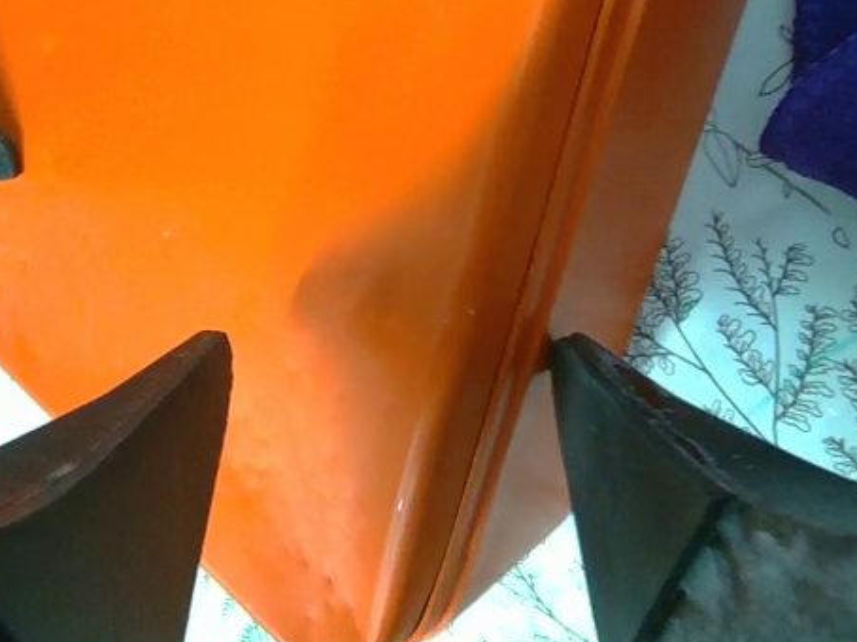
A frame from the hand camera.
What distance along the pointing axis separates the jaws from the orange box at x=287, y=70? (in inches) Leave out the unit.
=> 1.5
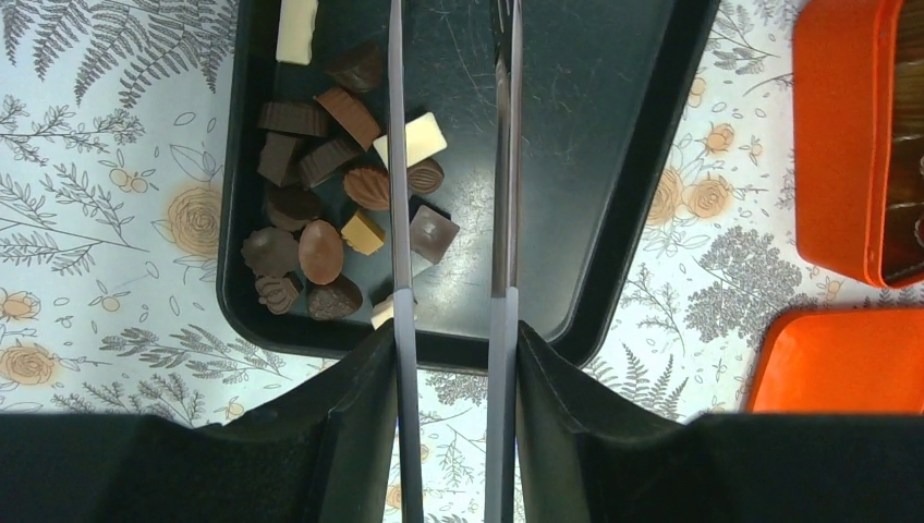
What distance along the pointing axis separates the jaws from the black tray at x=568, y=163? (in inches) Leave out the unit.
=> 6.1
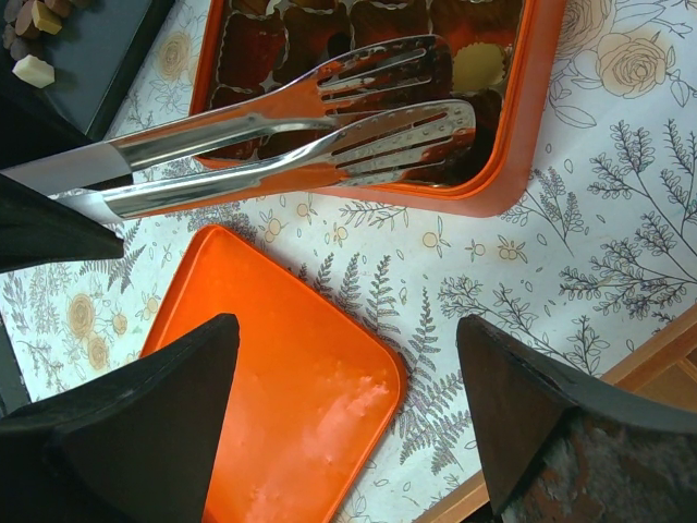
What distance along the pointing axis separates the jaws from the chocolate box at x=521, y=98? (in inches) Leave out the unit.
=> 3.6
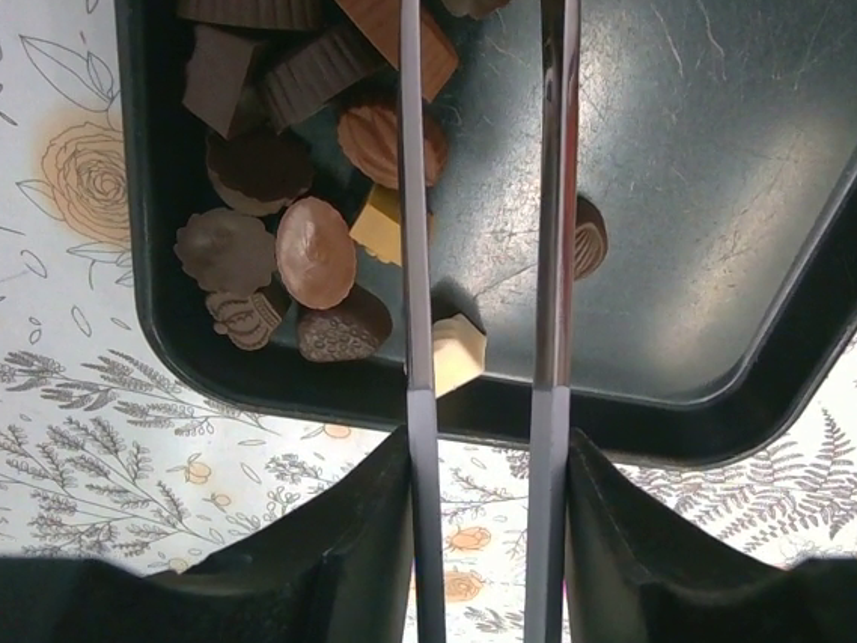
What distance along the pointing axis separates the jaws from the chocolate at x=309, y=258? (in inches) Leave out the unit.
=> 2.8
